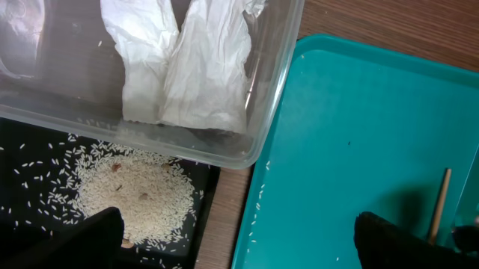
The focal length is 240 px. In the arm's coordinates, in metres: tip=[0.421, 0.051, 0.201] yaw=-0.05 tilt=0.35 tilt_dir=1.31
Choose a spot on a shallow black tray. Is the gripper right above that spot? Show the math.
Shallow black tray: pixel (19, 133)
Going straight down, the gripper lands at: (229, 162)
Offset right in the image ≈ -0.239 m
Offset up in the image ≈ 0.012 m
Image right, in the arm's axes = (cos(yaw), sin(yaw)) = (cos(-0.05), sin(-0.05)) = (0.999, -0.050)
Image up, in the arm's axes = (-sin(yaw), cos(yaw)) = (0.050, 0.999)
Move = offset right * image right + offset up * image up = -0.239 * (0.999, -0.050) + 0.012 * (0.050, 0.999) = (-0.238, 0.024) m
Goal = tip + move = (0.421, 0.051) + (-0.238, 0.024) = (0.183, 0.075) m
Distance to move = sqrt((-0.238)^2 + 0.024^2) = 0.239 m
Lined up (within 0.02 m)? 0.239 >= 0.02, so no
